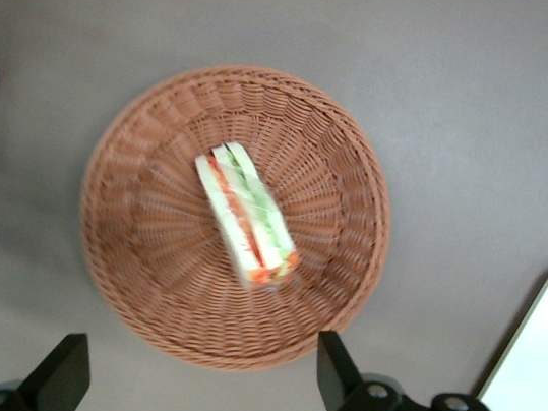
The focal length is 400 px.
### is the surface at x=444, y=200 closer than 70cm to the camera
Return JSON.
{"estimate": true}

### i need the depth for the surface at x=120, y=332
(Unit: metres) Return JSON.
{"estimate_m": 0.44}

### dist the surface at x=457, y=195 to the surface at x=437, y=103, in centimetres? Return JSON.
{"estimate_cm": 10}

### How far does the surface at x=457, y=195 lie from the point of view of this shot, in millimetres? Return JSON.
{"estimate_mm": 434}

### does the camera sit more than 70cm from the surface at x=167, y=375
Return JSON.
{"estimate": false}

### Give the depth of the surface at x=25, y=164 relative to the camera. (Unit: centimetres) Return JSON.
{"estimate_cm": 41}

